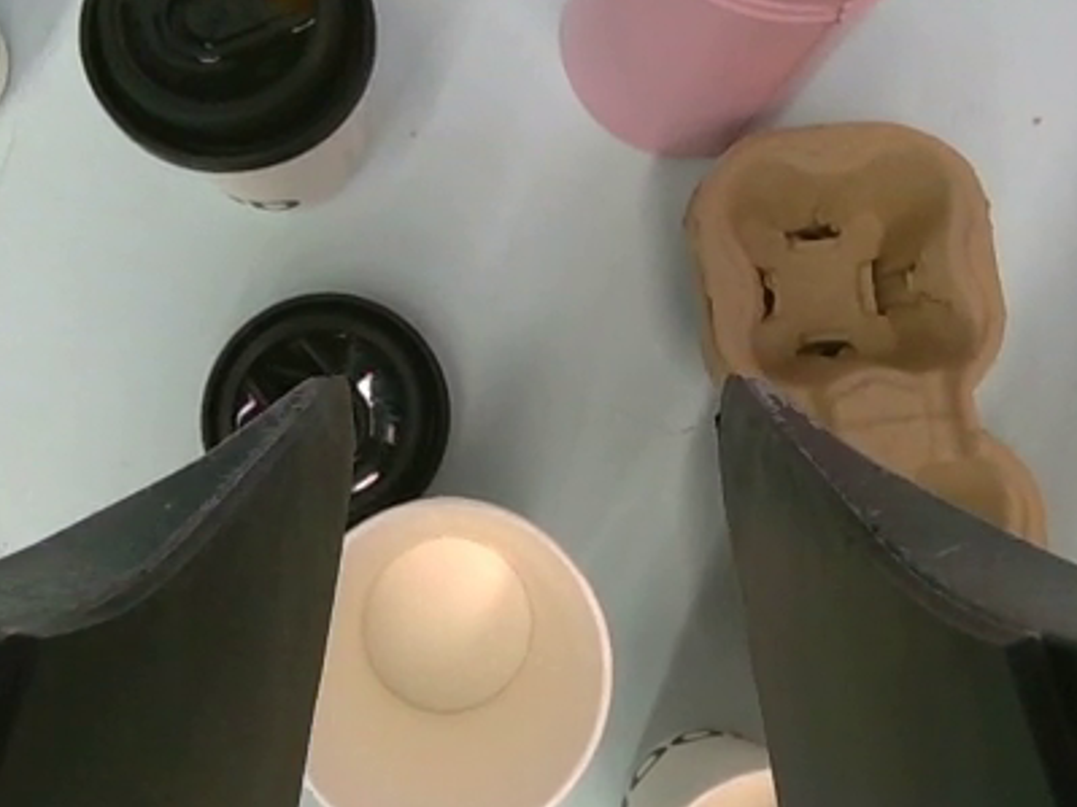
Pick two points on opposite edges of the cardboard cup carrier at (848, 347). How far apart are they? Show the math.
Physical span ≈ 10.5 cm
Edge pixels: (710, 373), (1005, 319)
Apparent span = √((1005 - 710)² + (373 - 319)²) = 300 px
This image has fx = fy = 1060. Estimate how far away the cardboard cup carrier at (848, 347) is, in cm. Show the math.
Depth = focal length · physical span / apparent span = 1060 · 10.5 / 300 = 37.1 cm
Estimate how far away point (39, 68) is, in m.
0.434
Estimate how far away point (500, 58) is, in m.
0.450
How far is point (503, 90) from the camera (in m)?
0.447
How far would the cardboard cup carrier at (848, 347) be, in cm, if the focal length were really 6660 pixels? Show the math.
Depth = focal length · physical span / apparent span = 6660 · 10.5 / 300 = 233.1 cm
